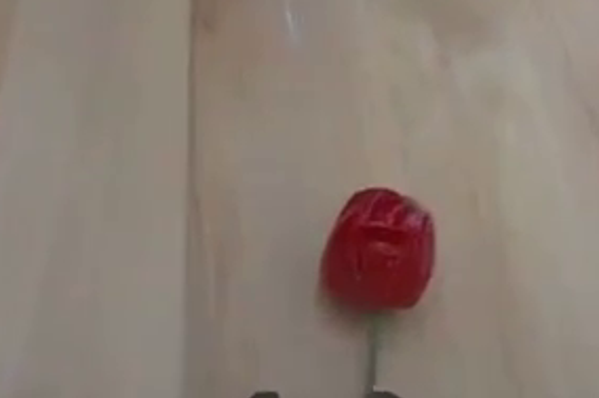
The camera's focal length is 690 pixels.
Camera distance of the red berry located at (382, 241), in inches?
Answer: about 5.2 inches
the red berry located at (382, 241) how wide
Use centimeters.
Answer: about 2.1 centimeters
